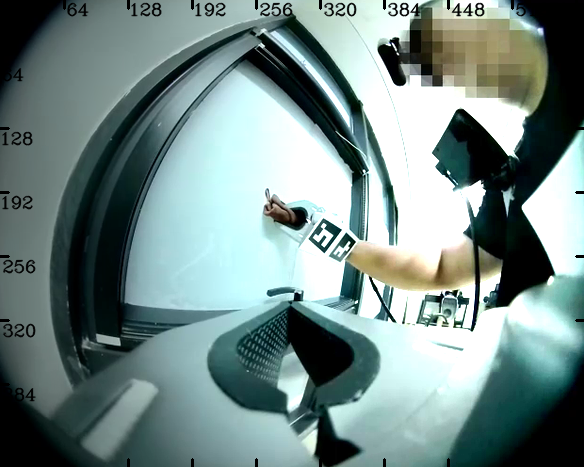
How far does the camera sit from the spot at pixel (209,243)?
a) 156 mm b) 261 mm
b)
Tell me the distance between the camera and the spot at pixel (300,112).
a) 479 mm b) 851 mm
a)
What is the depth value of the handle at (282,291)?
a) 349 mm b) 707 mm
a)
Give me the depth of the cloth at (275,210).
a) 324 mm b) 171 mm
a)
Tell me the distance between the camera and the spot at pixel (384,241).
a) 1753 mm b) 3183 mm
a)
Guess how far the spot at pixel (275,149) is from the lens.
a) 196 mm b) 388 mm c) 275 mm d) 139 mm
b)
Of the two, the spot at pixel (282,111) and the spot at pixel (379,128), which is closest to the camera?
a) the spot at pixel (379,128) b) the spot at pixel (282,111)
b)
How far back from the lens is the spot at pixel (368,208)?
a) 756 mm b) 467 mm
a)
